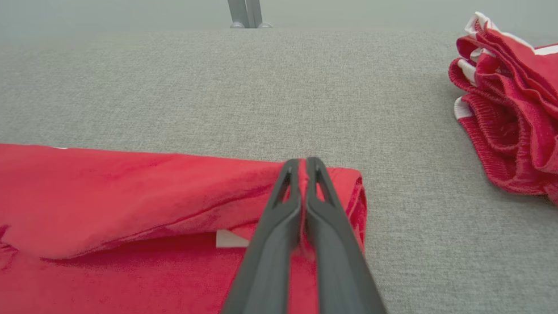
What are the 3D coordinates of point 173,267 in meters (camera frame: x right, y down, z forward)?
(-0.059, 0.062, 0.163)

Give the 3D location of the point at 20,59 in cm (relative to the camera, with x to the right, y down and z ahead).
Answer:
(-34.6, -12.9, 36.9)

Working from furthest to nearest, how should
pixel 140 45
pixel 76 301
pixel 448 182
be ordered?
1. pixel 140 45
2. pixel 448 182
3. pixel 76 301

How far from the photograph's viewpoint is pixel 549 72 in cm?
21.4

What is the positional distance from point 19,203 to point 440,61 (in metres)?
0.384

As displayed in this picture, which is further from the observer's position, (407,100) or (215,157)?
(407,100)

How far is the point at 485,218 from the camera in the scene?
17.3 centimetres

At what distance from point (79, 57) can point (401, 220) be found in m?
0.411

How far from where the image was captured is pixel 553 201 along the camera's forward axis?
0.174m

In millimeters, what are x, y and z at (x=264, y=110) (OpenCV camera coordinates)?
(-13, -42, 249)

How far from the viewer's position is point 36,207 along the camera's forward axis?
0.617 feet

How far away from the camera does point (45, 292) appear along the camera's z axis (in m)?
0.162

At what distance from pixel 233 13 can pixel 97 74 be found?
1.432 ft

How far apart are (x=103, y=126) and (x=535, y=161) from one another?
319 mm

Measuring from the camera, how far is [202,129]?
0.786 ft

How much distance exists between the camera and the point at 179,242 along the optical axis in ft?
0.555

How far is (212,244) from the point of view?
16.4 centimetres

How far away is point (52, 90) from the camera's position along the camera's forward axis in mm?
302

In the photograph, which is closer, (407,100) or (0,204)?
(0,204)

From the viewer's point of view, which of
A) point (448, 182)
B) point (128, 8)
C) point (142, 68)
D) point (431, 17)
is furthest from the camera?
point (128, 8)

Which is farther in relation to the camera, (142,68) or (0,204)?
(142,68)

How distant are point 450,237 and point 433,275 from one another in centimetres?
2.7

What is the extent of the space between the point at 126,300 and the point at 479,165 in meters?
0.243
